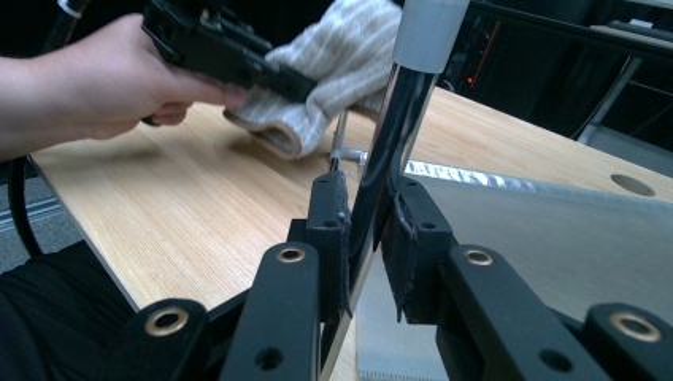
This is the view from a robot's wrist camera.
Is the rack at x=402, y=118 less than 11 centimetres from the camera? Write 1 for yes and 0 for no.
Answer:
1
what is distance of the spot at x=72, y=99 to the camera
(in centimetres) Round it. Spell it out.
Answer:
Twenty-four centimetres.
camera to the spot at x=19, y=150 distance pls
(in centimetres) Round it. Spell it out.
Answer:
Twenty-six centimetres.
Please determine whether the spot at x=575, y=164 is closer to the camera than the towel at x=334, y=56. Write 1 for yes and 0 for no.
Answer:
0
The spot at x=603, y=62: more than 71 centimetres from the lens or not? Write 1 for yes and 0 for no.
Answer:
1
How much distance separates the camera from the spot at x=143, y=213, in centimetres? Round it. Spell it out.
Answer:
Twenty-six centimetres.
